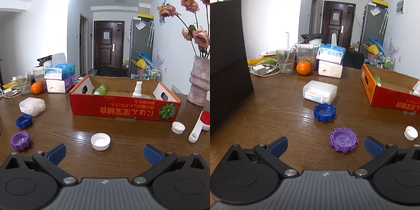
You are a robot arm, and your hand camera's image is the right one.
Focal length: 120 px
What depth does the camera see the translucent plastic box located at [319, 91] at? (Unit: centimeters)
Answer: The depth is 32.7 cm.
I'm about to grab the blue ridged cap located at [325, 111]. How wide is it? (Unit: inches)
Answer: About 2.1 in, judging by the image.
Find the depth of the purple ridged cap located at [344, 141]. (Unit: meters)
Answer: That's 0.231 m.
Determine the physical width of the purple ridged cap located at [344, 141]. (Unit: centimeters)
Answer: My estimate is 5.5 cm.
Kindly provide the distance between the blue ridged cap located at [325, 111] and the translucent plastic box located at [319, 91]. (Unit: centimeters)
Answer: It's about 6.1 cm.
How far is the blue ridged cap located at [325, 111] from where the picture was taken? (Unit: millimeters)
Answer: Approximately 302 mm.
